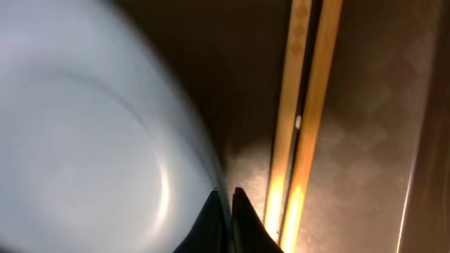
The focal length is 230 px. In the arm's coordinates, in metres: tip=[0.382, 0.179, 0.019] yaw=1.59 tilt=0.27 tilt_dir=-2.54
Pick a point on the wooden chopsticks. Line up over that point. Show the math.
Wooden chopsticks: pixel (309, 105)
Spot straight below the gripper: (230, 181)
Error right in the picture: about 0.036 m
Error up in the picture: about 0.041 m
Picture right, in the arm's axes = (cos(yaw), sin(yaw)) = (cos(1.59), sin(1.59)) = (-0.019, 1.000)
Picture up, in the arm's axes = (-sin(yaw), cos(yaw)) = (-1.000, -0.019)
Move = error right * picture right + error up * picture up = 0.036 * (-0.019, 1.000) + 0.041 * (-1.000, -0.019) = (-0.042, 0.035) m
Target = tip + move = (0.382, 0.179) + (-0.042, 0.035) = (0.340, 0.214) m
Distance to move = sqrt((-0.042)^2 + 0.035^2) = 0.055 m
Lined up already (within 0.02 m)? 0.055 >= 0.02, so no
